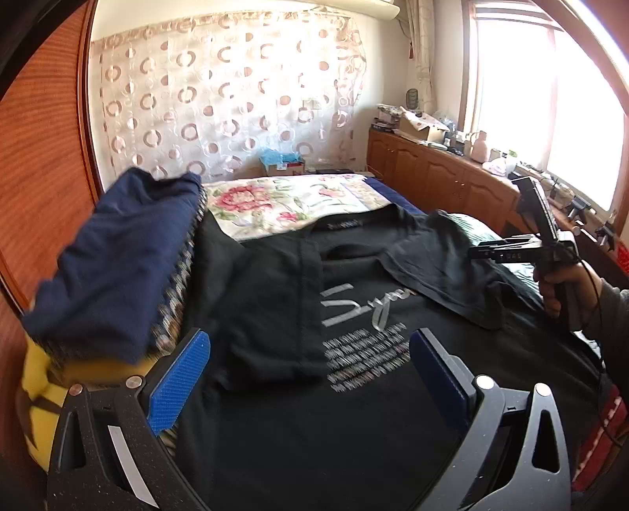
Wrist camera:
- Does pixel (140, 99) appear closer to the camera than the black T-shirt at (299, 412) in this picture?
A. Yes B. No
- B. No
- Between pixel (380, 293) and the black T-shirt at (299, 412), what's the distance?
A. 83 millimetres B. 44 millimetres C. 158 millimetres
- C. 158 millimetres
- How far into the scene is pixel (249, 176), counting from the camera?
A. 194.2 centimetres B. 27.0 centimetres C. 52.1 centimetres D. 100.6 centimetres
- A. 194.2 centimetres
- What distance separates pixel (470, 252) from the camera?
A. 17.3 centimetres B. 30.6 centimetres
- B. 30.6 centimetres
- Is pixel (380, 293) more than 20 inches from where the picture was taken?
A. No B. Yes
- A. No
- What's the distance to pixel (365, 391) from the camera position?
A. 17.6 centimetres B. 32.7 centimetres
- A. 17.6 centimetres
